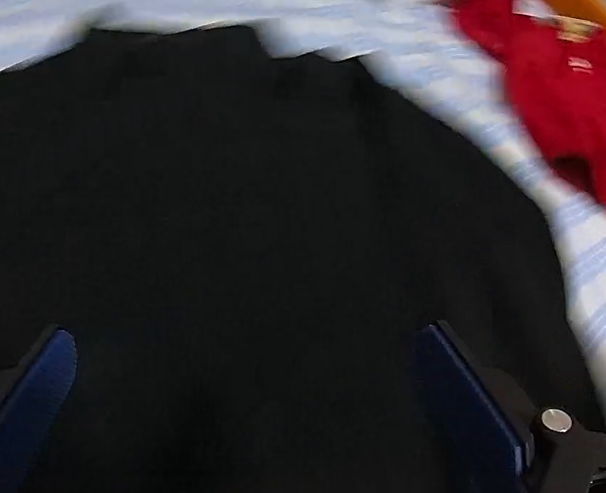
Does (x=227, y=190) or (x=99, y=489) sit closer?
(x=99, y=489)

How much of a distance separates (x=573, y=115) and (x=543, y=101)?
0.048 metres

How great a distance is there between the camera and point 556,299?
362 millimetres

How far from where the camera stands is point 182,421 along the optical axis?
229 millimetres

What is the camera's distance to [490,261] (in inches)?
13.97

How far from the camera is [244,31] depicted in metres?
0.413

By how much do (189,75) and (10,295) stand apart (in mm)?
230

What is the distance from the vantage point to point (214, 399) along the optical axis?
23.9cm

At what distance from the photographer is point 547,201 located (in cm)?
46.9

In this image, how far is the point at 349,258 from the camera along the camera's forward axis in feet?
1.018

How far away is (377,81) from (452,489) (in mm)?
361

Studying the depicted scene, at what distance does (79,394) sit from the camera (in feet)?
0.704

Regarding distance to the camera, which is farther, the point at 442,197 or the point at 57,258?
the point at 442,197

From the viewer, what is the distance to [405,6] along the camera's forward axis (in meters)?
0.633

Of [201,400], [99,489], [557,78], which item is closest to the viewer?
[99,489]

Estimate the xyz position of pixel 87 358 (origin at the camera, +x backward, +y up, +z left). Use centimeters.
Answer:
(-22.5, -6.5, 11.7)

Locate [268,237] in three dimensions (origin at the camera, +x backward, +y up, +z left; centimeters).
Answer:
(-29.5, 0.6, 2.2)

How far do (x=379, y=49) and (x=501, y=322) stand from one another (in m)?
0.372

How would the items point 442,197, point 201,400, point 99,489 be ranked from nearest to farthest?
1. point 99,489
2. point 201,400
3. point 442,197

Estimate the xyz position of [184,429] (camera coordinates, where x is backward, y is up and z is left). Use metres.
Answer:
(-0.227, -0.102, 0.062)

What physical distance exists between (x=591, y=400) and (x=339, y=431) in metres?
0.257

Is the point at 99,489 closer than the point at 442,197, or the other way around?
the point at 99,489

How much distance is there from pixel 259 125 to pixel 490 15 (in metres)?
0.601
